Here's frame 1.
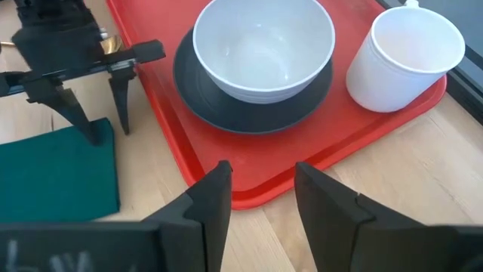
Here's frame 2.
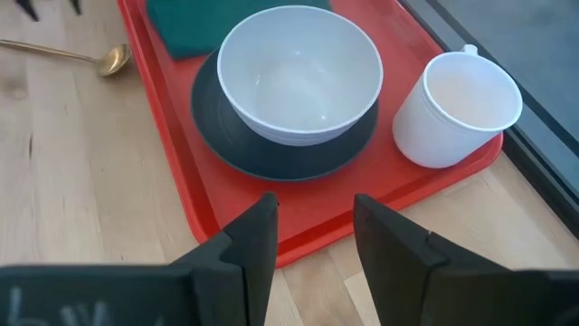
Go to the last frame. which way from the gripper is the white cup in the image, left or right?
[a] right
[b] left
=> a
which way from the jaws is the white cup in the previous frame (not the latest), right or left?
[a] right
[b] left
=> a
